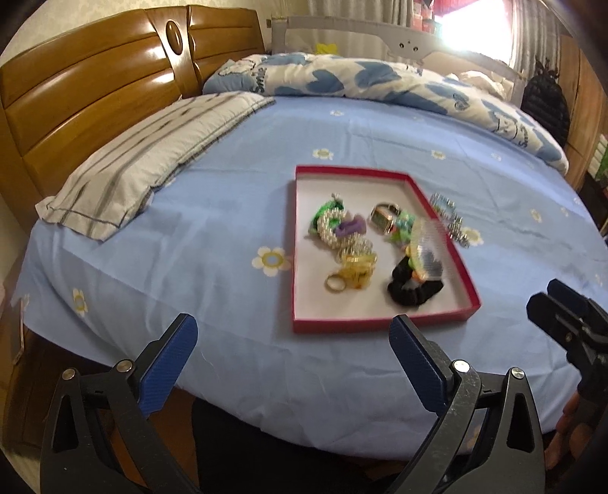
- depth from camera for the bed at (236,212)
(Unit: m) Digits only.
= 0.345
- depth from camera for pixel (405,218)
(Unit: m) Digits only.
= 0.287
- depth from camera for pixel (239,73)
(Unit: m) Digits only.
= 0.747
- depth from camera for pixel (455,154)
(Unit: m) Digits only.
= 0.509
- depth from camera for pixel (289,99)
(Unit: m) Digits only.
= 0.784
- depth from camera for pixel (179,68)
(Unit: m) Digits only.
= 0.702
